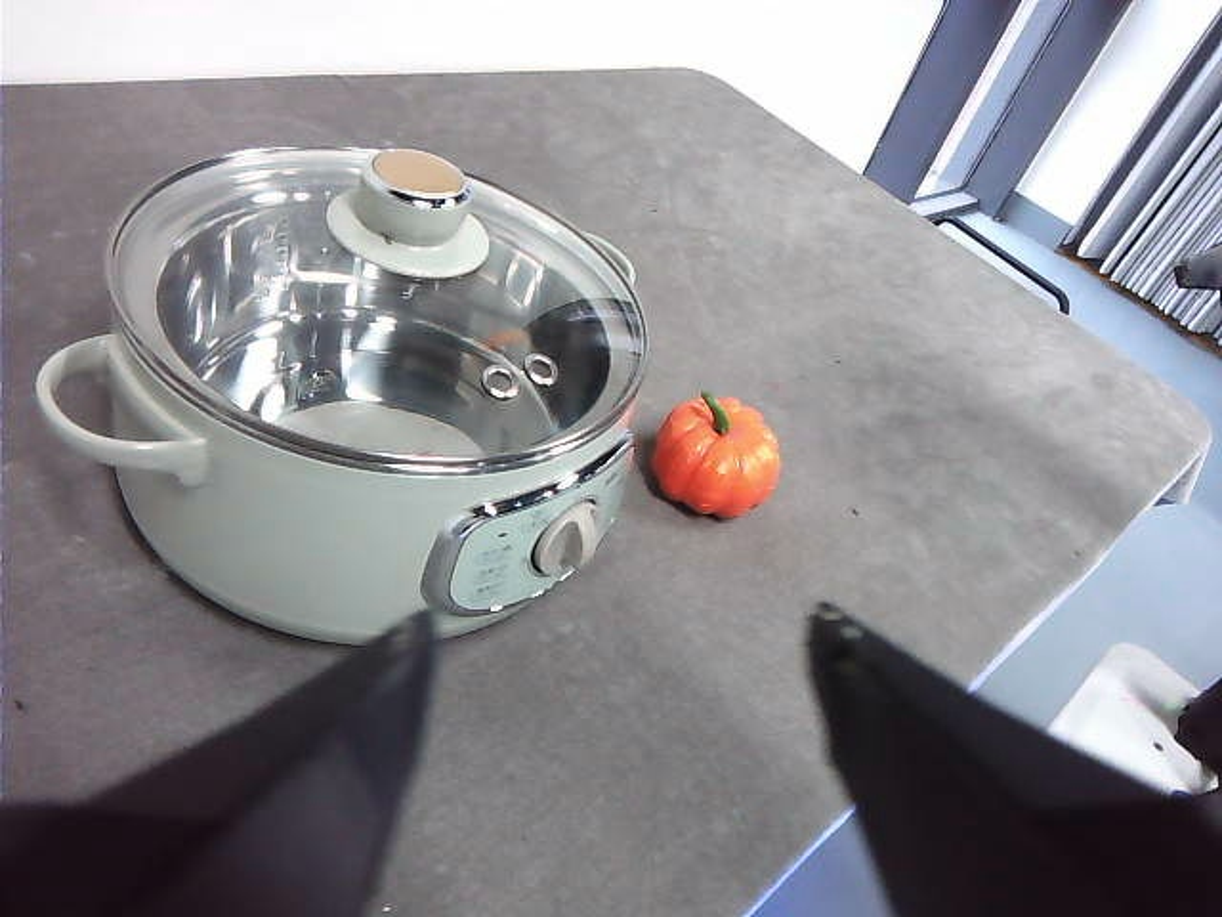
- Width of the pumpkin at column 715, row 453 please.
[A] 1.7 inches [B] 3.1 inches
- B
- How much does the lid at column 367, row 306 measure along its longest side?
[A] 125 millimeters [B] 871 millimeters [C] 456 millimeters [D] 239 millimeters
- D
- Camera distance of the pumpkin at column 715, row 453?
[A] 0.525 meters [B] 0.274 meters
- A
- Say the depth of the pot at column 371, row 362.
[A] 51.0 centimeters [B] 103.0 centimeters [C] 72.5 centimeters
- A
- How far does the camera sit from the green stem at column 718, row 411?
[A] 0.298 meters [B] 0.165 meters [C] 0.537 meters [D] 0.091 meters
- C
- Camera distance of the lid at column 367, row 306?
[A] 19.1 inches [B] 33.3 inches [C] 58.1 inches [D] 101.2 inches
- A
